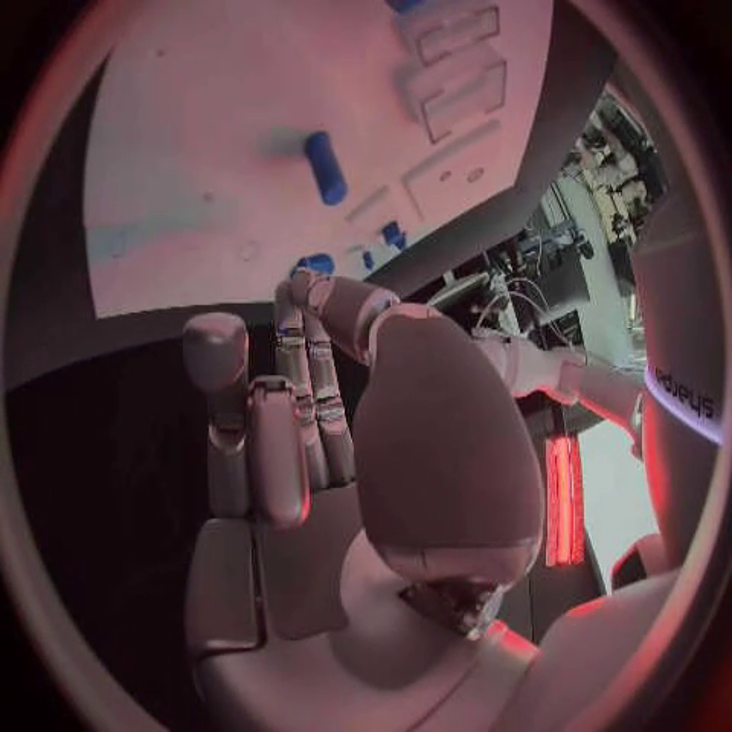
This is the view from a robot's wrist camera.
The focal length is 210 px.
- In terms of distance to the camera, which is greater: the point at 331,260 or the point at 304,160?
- the point at 331,260
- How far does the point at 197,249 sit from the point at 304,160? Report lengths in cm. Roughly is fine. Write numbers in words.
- ten centimetres
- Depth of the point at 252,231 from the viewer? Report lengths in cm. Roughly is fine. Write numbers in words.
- fifteen centimetres
